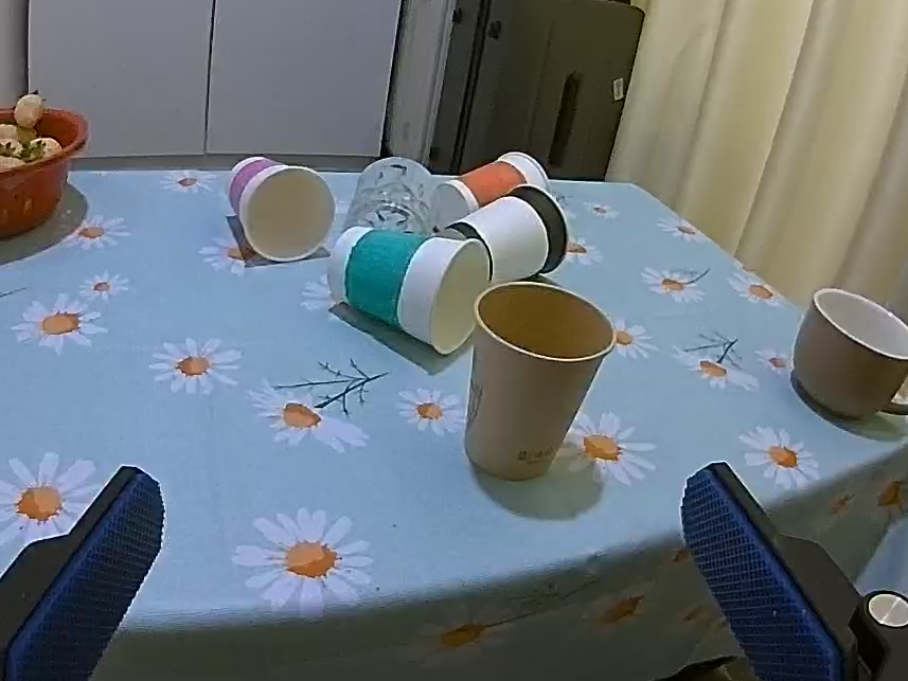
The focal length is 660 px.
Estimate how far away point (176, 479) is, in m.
0.295
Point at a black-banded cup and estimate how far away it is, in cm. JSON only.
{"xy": [513, 232], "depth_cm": 48.9}
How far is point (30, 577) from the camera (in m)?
0.072
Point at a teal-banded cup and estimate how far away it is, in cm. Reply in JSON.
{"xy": [408, 285], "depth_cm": 40.2}
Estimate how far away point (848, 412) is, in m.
0.413
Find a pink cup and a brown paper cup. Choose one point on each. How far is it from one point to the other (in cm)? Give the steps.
Pink cup: at (281, 205), depth ≈ 48.3 cm
Brown paper cup: at (534, 380), depth ≈ 29.4 cm
Difference across the image ≈ 19.0 cm
Depth difference = 48.3 − 29.4 = 18.9 cm
Total distance = √(difference across the image² + depth difference²) = √(19.0² + 18.9²) = 26.8 cm
